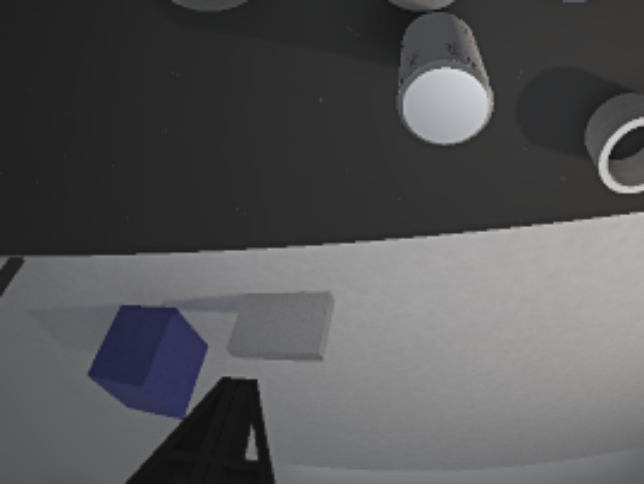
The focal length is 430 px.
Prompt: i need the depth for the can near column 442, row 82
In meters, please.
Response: 0.256 m

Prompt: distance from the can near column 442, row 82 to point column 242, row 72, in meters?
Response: 0.231 m

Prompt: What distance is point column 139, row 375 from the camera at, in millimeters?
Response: 1968 mm

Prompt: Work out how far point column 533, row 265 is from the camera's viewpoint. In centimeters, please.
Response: 155.1 cm

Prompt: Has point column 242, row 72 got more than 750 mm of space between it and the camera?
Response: no

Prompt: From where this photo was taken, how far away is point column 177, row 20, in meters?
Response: 0.376 m

